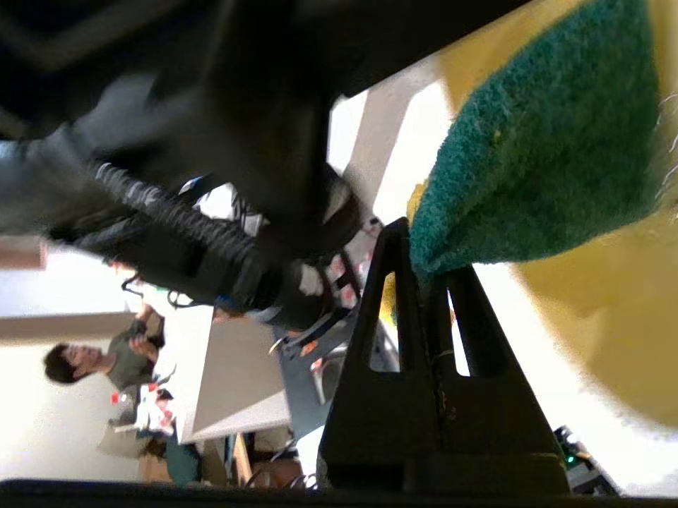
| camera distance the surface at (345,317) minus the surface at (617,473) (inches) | 12.3 |
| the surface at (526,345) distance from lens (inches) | 11.9 |
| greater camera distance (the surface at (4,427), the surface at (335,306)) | surface at (4,427) |
